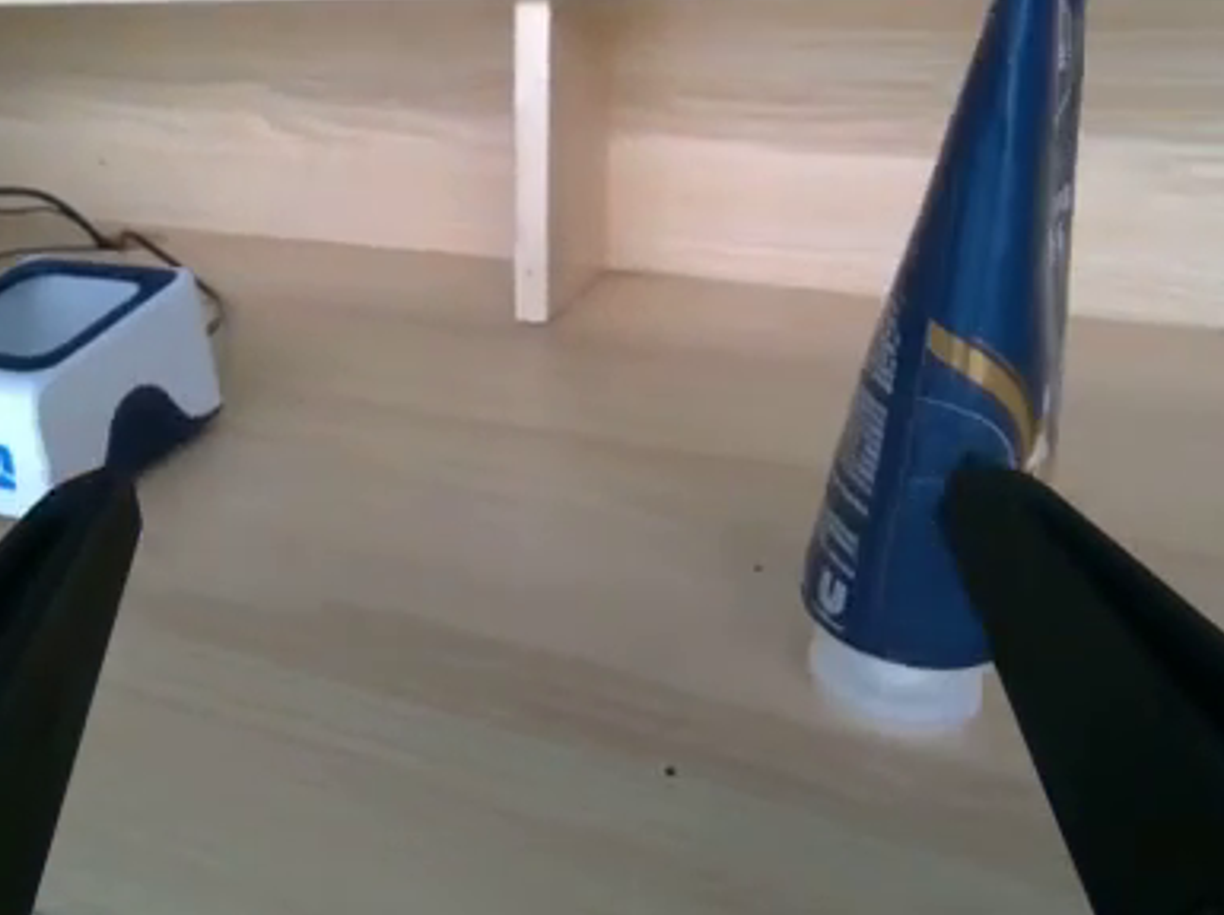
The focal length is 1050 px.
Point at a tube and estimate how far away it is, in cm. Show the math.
Location: (936, 408)
Opposite edges: (883, 318), (1060, 369)
Span in pixels = √((1060 - 883)² + (369 - 318)²) = 184 px
Actual span ≈ 3.8 cm
Depth = focal length × actual span / span in pixels = 1050 × 3.8 / 184 = 21.7 cm
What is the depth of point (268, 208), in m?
0.726
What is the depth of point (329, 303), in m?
0.613
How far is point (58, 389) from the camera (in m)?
0.378
